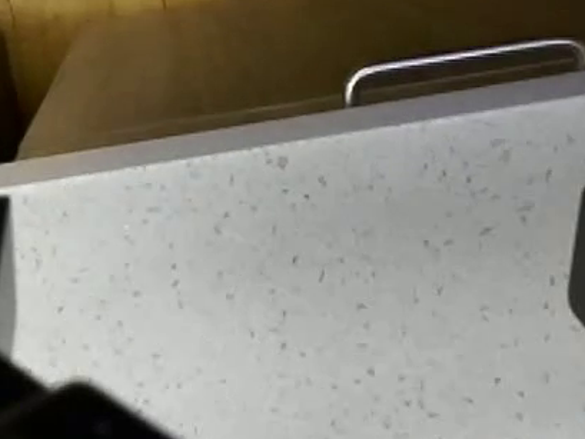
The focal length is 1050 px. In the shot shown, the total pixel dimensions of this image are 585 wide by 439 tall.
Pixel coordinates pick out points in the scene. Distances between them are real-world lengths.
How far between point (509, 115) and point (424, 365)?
0.089 meters

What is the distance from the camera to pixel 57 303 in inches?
13.84

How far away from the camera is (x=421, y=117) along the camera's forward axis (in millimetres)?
356

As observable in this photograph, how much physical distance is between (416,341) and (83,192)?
123 millimetres

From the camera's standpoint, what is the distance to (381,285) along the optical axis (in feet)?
1.200

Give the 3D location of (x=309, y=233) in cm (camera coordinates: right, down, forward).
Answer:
(0.5, 0.4, 35.8)

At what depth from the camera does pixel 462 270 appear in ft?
1.209

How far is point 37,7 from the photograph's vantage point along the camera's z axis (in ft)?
4.046

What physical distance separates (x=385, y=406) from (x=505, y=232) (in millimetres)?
72

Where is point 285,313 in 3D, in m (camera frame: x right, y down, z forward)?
(-0.003, 0.032, 0.363)

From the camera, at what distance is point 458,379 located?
0.378 m

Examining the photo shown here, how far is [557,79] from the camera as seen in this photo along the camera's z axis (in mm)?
367

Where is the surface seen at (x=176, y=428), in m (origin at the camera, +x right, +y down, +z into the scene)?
(-0.041, 0.072, 0.368)

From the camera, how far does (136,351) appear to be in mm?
359

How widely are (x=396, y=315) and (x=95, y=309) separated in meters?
0.101

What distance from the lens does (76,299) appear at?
352 mm
